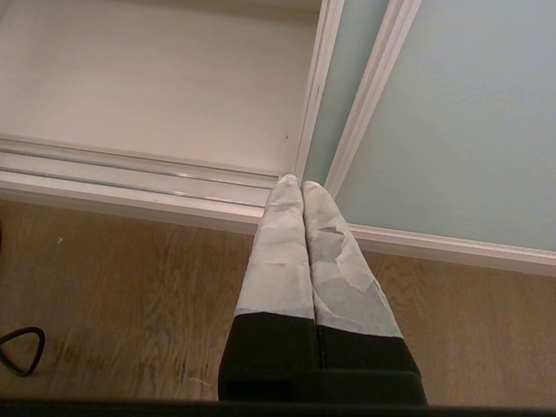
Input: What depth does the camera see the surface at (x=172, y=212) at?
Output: 68.8 cm
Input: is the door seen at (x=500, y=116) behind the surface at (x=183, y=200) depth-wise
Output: no
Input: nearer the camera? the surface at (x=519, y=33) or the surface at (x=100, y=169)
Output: the surface at (x=519, y=33)
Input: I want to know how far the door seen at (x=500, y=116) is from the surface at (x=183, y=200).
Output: 49.4 cm
